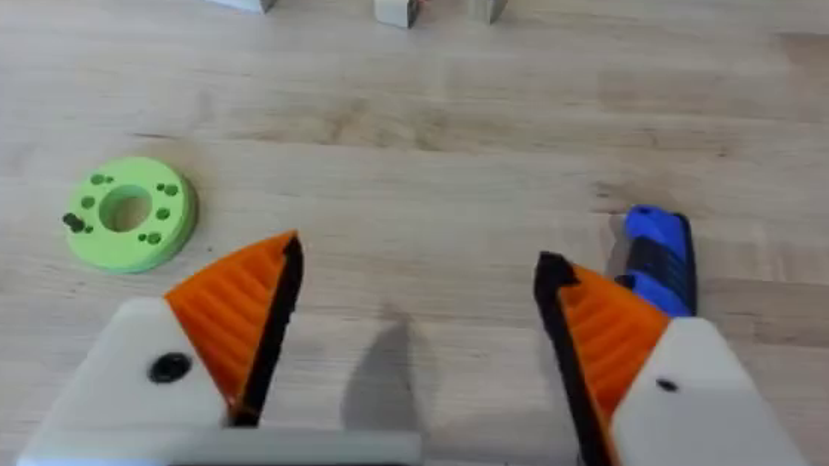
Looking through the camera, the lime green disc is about 38 cm away.
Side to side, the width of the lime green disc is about 9 cm.
